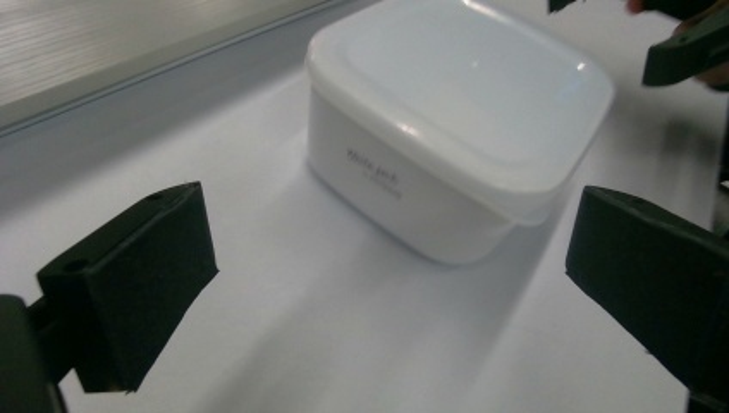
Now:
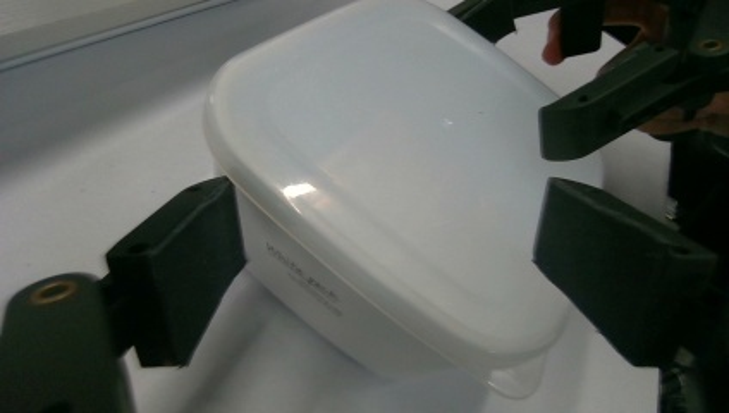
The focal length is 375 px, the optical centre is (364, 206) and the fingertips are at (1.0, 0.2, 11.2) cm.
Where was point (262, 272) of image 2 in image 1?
[340, 181]
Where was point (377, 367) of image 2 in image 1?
[436, 251]
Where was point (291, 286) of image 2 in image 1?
[363, 184]
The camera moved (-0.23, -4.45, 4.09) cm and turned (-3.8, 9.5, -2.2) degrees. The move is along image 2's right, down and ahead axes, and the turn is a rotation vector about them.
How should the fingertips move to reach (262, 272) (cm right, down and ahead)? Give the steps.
Same point in image 1: (340, 181)
Lens distortion: small
Without the rotation = (340, 181) rotated by (3.8, -9.5, 2.2) degrees = (277, 153)
Shift in y = 153 - 272 = -119 px
Pixels from centre = 153 - 206 = -53 px
Depth = (focal length * move down - pixels from centre * move ahead) / shift = (375 * (-4.45) - (-53) * 4.09) / (-119) = (-1668.75 - (-216.77)) / (-119) = -1451.98 / (-119) = 12.2 cm
Right of the camera = (x - centre x) * depth / focal length = (262 - 364) * 12.2 / 375 = -3.3 cm
Down from the camera = (y - centre y) * depth / focal length = (272 - 206) * 12.2 / 375 = 2.1 cm
Offset = (right, down, depth) - fingertips = (-3.3, 2.1, 12.2) - (1.0, 0.2, 11.2) = (-4.3, 1.9, 1.0) cm
Is that point where the fingertips would close? no
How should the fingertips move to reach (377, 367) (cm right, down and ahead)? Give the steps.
Same point in image 1: (436, 251)
Lens distortion: small
Without the rotation = (436, 251) rotated by (3.8, -9.5, 2.2) degrees = (371, 227)
Shift in y = 227 - 367 = -140 px
Pixels from centre = 227 - 206 = 21 px
Depth = (focal length * move down - pixels from centre * move ahead) / shift = (375 * (-4.45) - 21 * 4.09) / (-140) = (-1668.75 - 85.89) / (-140) = -1754.64 / (-140) = 12.5 cm
Right of the camera = (x - centre x) * depth / focal length = (377 - 364) * 12.5 / 375 = 0.4 cm
Down from the camera = (y - centre y) * depth / focal length = (367 - 206) * 12.5 / 375 = 5.4 cm
Offset = (right, down, depth) - fingertips = (0.4, 5.4, 12.5) - (1.0, 0.2, 11.2) = (-0.6, 5.2, 1.3) cm
Is that point where the fingertips would close? no
